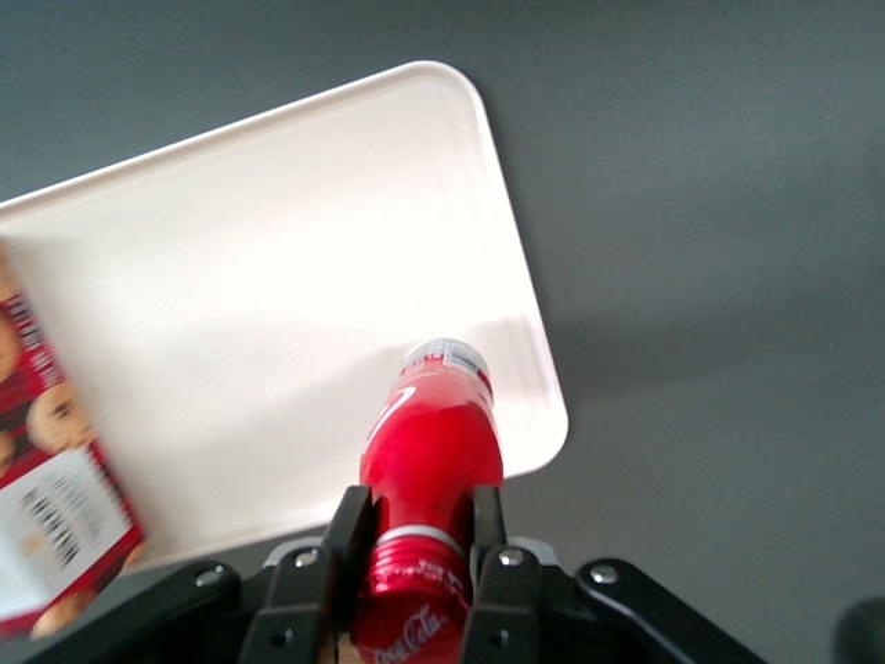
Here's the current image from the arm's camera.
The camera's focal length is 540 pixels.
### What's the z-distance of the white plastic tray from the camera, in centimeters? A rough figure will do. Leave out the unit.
35

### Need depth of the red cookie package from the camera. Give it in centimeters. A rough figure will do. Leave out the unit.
32

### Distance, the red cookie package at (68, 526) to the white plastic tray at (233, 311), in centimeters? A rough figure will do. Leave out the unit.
16

